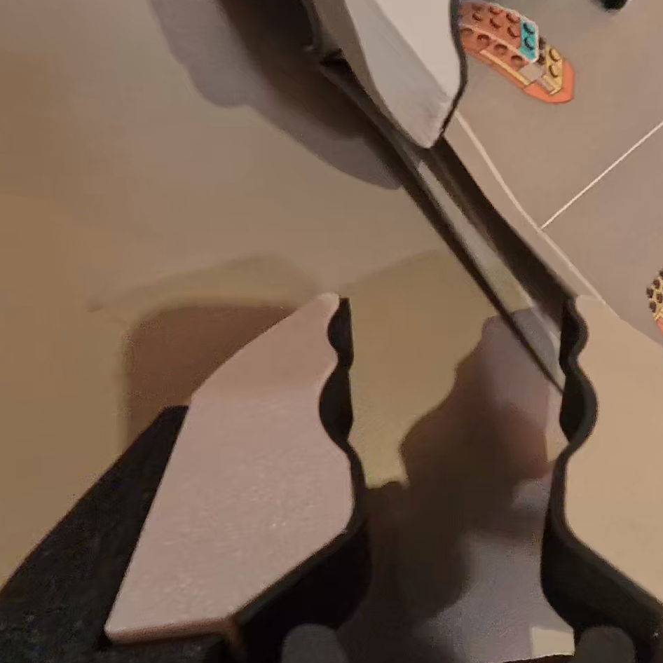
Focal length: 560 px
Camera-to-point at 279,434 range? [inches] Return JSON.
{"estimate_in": 3.5}
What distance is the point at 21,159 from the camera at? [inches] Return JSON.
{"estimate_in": 7.0}
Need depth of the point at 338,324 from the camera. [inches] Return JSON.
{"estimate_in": 4.6}
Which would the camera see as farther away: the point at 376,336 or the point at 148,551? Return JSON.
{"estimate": "point at 376,336"}
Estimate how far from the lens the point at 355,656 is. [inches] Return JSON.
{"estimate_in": 5.6}
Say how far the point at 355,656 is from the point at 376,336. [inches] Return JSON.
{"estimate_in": 3.3}
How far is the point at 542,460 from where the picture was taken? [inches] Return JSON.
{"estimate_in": 5.9}
